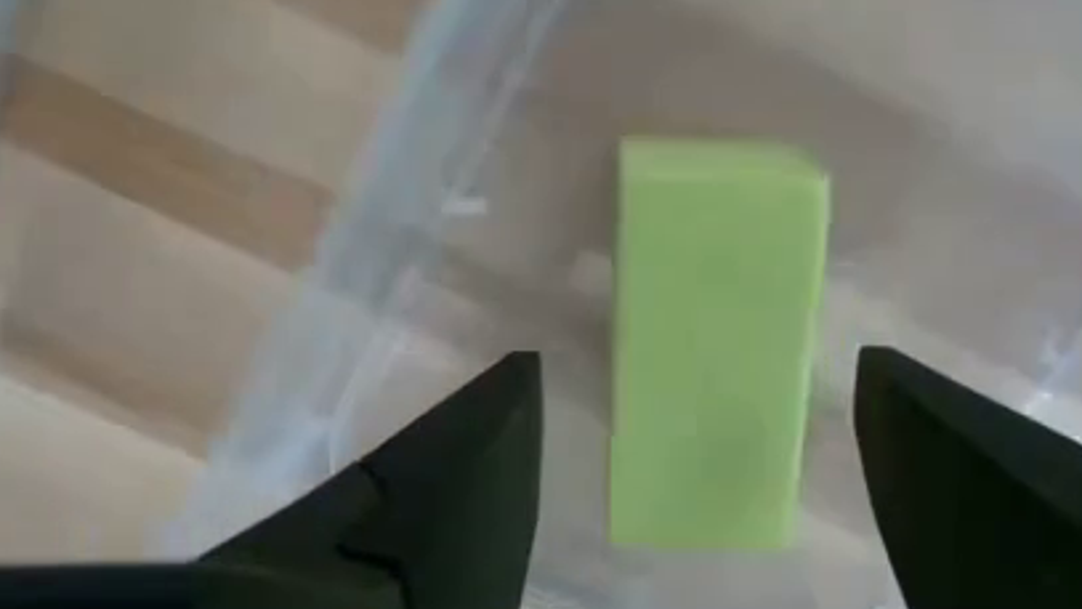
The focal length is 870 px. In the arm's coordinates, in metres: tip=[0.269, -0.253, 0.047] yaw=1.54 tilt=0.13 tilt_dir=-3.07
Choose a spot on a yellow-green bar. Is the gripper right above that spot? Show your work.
Yellow-green bar: at (716, 341)
Spot straight below the gripper: (702, 334)
Offset right in the image ≈ 0.002 m
Offset up in the image ≈ -0.001 m
Image right, in the arm's axes = (cos(yaw), sin(yaw)) = (cos(1.54), sin(1.54)) = (0.031, 1.000)
Image up, in the arm's axes = (-sin(yaw), cos(yaw)) = (-1.000, 0.031)
Move = offset right * image right + offset up * image up = 0.002 * (0.031, 1.000) + (-0.001) * (-1.000, 0.031) = (0.001, 0.002) m
New position = tip + move = (0.269, -0.253) + (0.001, 0.002) = (0.270, -0.251) m
Distance to move = sqrt(0.001^2 + 0.002^2) = 0.002 m
Lined up (within 0.02 m)? 0.002 < 0.02, so yes
